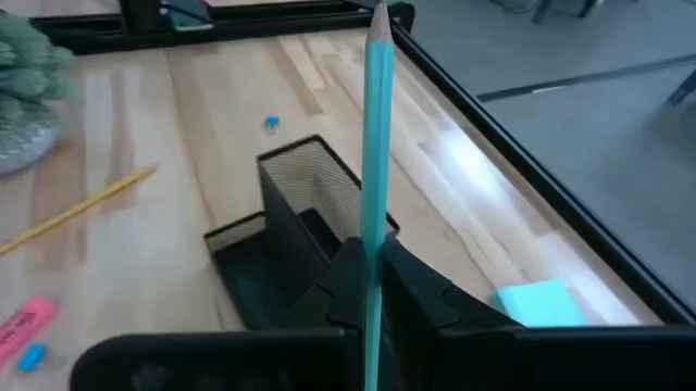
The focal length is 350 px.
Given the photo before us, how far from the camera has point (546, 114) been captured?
202.8 centimetres

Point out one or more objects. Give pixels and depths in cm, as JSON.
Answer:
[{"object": "thin teal pen", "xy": [375, 130], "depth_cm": 9.2}]

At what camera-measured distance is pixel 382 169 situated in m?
0.096

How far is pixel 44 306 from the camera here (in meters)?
0.259

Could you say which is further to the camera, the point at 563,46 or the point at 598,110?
the point at 563,46

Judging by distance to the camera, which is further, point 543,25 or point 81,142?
point 543,25

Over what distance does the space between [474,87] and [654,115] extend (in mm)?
1161

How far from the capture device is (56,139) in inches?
14.37

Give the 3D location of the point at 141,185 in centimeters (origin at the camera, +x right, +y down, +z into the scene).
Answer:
(-19.9, -0.7, 34.3)

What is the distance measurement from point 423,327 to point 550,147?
2.080 metres

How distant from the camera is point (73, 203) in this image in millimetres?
320

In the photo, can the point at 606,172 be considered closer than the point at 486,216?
No

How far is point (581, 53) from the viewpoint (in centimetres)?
260.8

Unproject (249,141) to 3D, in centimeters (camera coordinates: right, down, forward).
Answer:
(-10.9, -5.7, 40.0)

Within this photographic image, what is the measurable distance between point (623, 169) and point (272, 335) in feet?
7.451

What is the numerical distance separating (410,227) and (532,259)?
123mm

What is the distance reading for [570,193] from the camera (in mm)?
388

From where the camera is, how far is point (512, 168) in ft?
1.395
